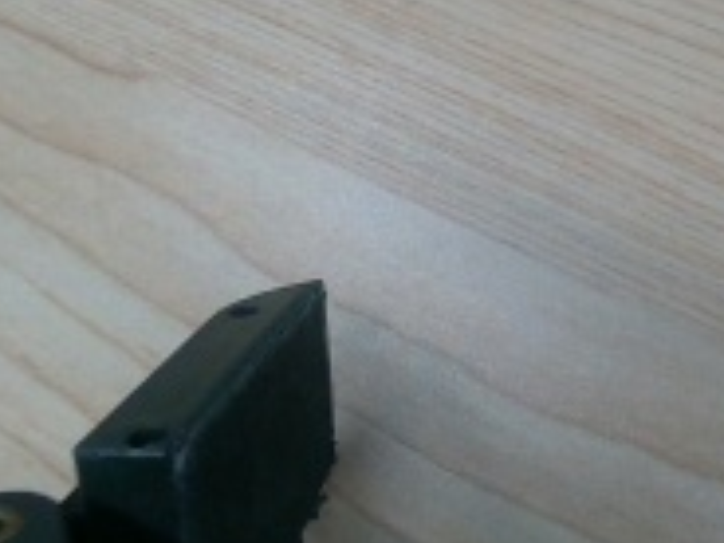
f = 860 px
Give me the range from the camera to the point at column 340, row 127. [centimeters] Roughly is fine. About 13 cm
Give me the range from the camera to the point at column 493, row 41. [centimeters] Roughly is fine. About 14 cm
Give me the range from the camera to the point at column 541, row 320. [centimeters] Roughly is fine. About 11 cm
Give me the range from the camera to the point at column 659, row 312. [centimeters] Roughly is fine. About 11 cm
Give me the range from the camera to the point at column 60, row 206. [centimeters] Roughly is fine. About 14 cm
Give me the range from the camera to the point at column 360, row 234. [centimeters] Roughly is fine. About 12 cm
